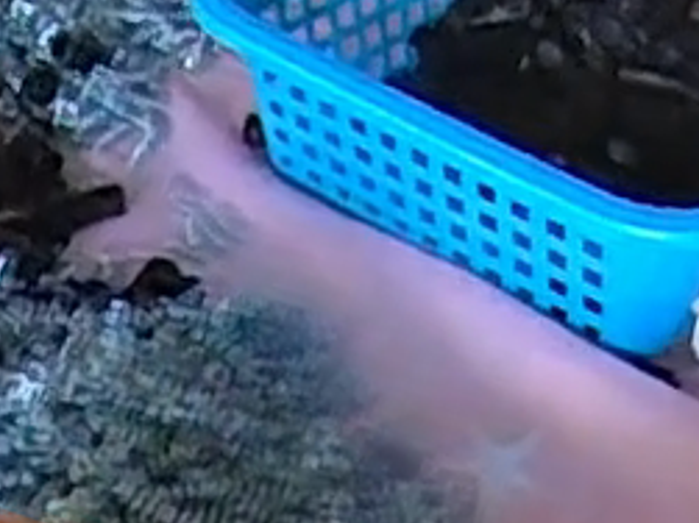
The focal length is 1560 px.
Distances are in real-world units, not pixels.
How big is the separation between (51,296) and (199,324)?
54 millimetres

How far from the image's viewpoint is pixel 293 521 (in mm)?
423

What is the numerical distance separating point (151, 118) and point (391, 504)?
0.217m

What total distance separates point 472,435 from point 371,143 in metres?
0.104

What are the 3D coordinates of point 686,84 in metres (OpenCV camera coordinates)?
(0.125, -0.066, 0.579)

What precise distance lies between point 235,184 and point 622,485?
0.185 m

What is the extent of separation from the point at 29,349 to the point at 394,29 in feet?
0.720

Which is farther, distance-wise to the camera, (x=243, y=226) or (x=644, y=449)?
(x=243, y=226)

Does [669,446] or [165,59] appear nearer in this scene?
[669,446]

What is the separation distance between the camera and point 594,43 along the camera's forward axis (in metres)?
0.593

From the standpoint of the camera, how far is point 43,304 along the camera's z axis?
48.9cm

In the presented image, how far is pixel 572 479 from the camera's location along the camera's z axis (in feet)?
1.515

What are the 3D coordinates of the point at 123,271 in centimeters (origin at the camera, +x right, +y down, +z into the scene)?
(-7.5, 0.3, 52.0)

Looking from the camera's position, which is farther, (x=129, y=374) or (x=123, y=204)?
(x=123, y=204)

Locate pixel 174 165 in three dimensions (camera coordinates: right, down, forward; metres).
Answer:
(-0.065, -0.035, 0.574)

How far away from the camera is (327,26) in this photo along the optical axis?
23.12 inches

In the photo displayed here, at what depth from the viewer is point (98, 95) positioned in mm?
590

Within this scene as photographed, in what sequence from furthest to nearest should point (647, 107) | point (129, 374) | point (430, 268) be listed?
point (647, 107) → point (430, 268) → point (129, 374)

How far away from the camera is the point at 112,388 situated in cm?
43.8

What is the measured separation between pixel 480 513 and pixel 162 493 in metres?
0.093

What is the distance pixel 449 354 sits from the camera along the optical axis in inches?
19.44

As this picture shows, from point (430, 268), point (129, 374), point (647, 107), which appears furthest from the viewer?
point (647, 107)

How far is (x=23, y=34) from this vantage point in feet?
1.969
